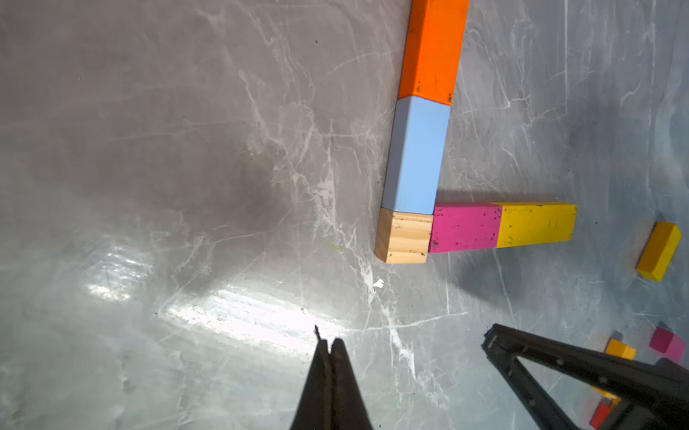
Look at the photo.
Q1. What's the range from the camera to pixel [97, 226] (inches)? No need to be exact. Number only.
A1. 4

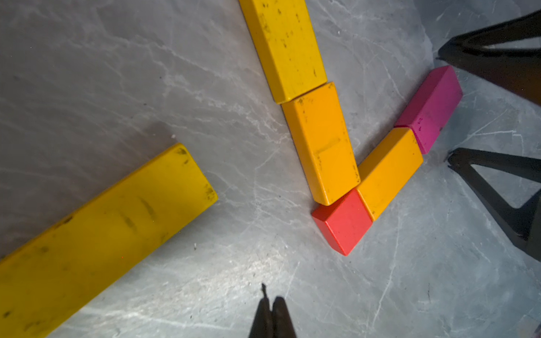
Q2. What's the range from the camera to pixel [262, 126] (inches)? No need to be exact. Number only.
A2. 5

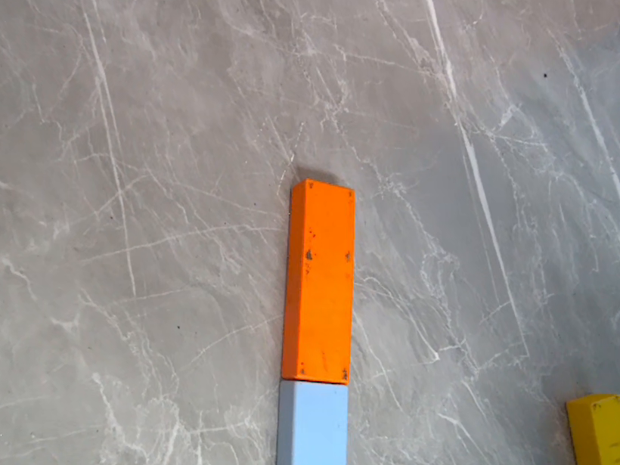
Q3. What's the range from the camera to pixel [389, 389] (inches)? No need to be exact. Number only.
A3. 11

